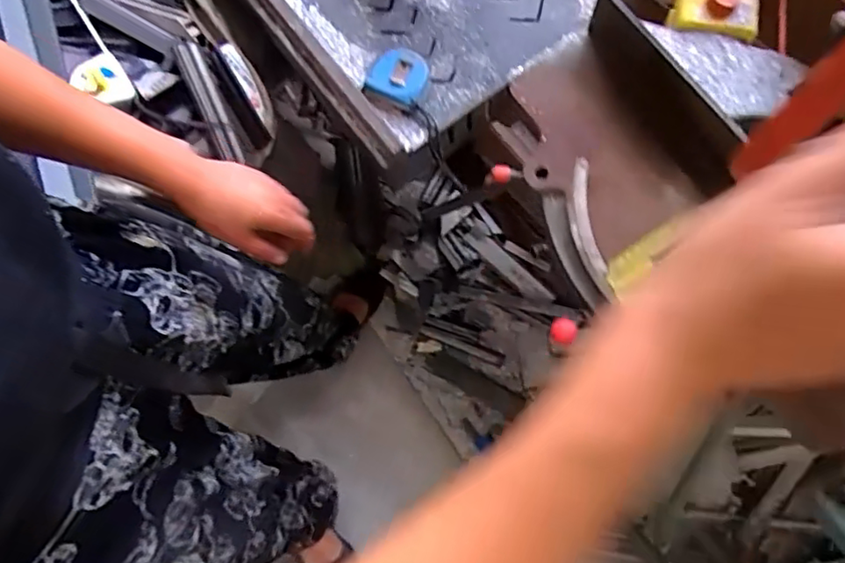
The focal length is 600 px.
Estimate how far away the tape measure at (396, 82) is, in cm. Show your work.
Opposite edges: (370, 66), (424, 94)
True span ≈ 7.2 cm
Span in the image = √((424 − 370)² + (94 − 66)²) = 61 px
Distance = focal length × true span / span in the image = 600 × 7.2 / 61 = 70.8 cm
